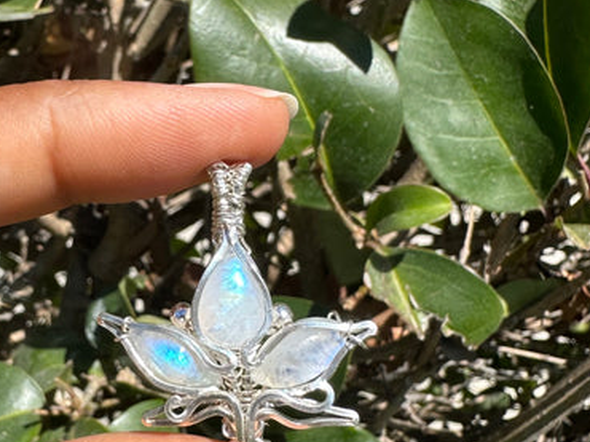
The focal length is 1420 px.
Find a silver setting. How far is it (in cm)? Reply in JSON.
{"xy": [238, 343], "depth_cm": 14.6}
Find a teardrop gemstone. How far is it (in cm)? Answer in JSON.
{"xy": [232, 299], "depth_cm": 14.6}
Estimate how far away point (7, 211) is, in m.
0.154
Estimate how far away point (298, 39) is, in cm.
17.3
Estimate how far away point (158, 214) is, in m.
0.209
